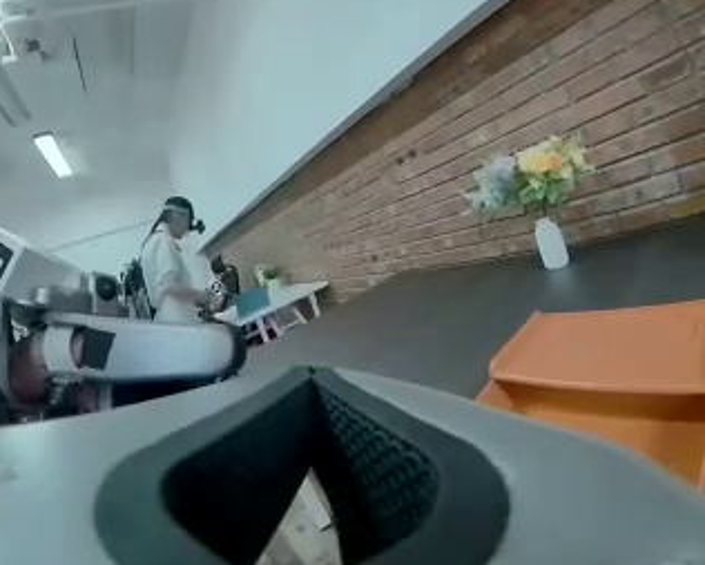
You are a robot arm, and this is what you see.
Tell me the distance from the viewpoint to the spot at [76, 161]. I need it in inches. 135.8 in
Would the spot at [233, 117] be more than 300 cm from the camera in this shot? No
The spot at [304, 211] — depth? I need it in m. 1.944 m
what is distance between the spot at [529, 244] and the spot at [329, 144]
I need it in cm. 98.7 cm
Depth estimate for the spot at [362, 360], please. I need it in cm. 76.7 cm
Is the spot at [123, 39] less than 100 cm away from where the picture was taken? No
